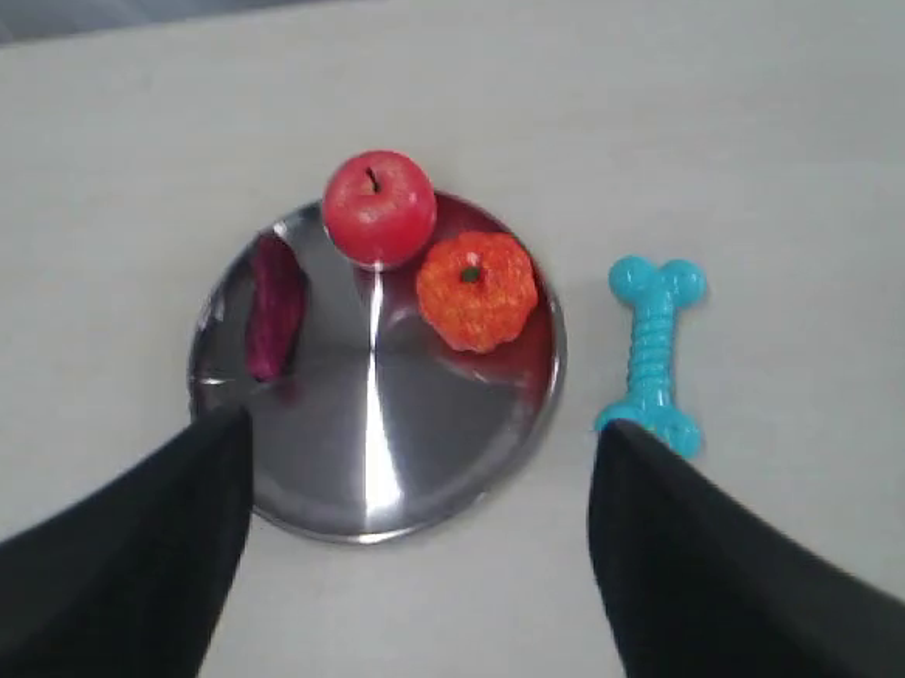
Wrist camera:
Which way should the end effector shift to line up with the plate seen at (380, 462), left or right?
left

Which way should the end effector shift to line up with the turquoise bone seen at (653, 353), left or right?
right

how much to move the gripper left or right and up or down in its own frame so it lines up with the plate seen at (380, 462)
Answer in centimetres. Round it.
2 cm left, 21 cm down

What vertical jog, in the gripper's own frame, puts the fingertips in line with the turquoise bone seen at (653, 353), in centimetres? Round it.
14 cm down

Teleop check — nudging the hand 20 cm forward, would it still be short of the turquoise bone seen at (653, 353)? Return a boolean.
true

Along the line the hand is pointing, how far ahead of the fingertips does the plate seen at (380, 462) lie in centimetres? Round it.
32 cm

